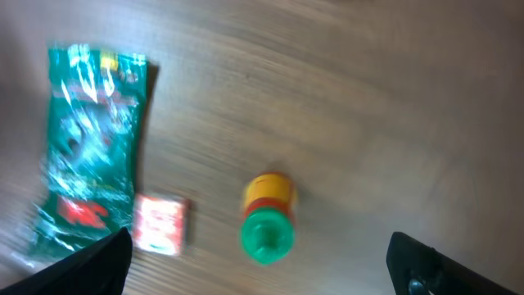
- Is rightward gripper motion going to take it toward the green glove pack? Yes or no?
- no
- Is it left or right that the red packet needs to move in order to be horizontally centred in the image?
- right
- Judging by the image, which way, down or up, should the green glove pack go to reach the red packet?
- down
